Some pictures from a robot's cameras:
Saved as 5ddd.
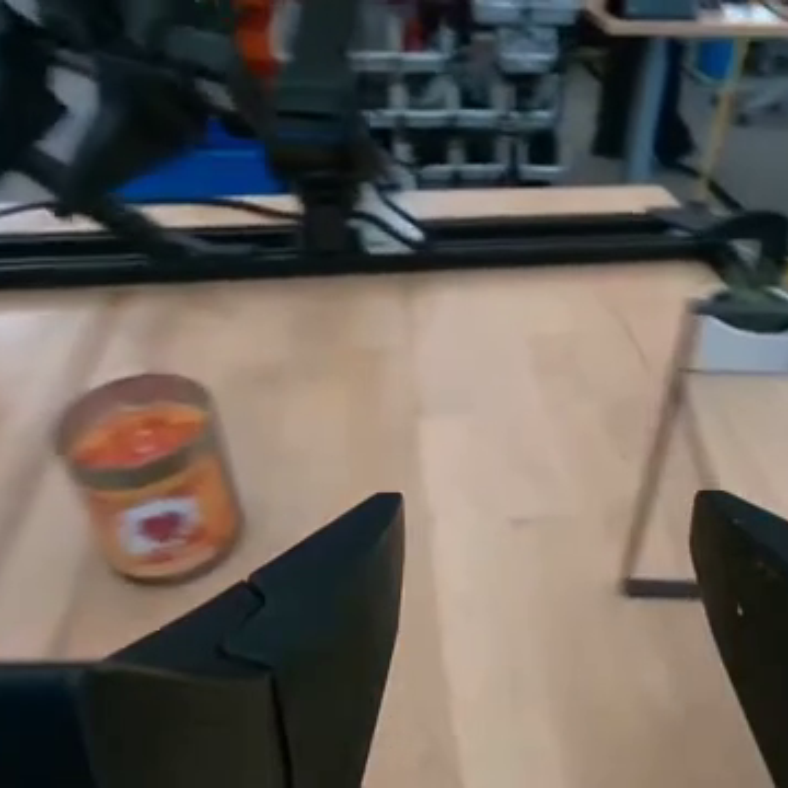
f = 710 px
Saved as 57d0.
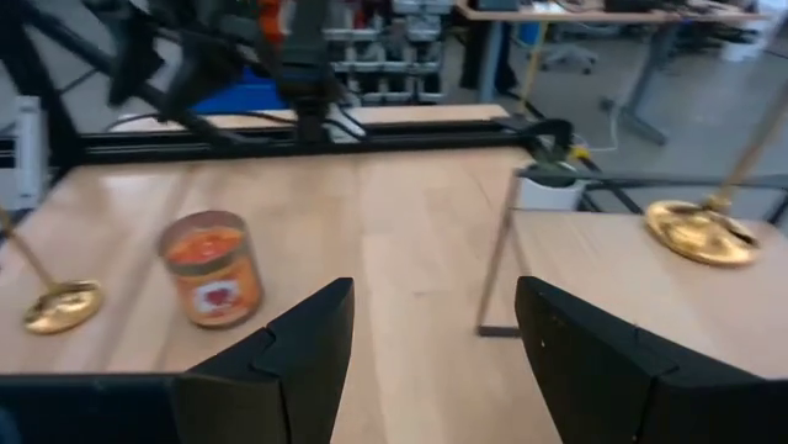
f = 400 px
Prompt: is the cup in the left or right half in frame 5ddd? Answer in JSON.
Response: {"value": "left"}

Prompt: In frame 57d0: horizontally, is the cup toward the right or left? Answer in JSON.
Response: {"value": "left"}

